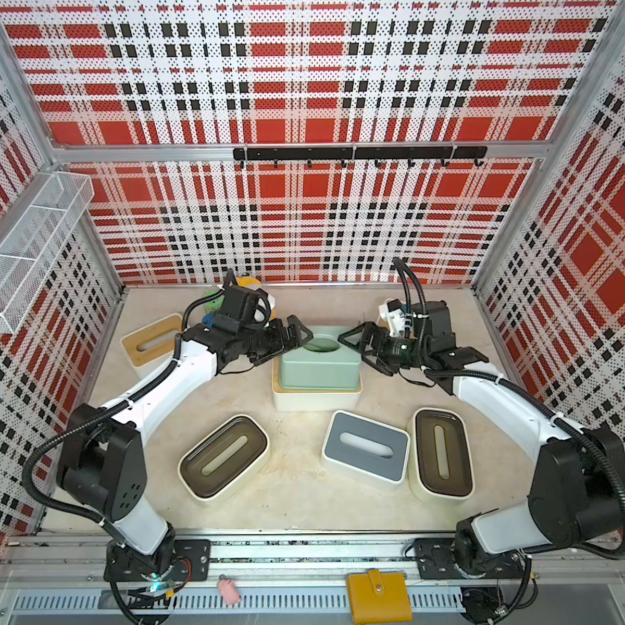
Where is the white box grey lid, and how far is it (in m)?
(355, 448), 0.874 m
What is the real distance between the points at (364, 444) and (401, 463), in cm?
9.2
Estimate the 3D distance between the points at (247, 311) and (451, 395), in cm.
37.1
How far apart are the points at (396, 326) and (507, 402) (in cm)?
29.3
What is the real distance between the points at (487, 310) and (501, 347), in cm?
14.3
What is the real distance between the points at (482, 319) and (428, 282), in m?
0.205
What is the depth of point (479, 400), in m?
0.566
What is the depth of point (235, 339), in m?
0.641
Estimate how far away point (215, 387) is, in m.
0.996
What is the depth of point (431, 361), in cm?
65.4
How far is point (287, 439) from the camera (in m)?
0.918
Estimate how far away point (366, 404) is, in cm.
97.3
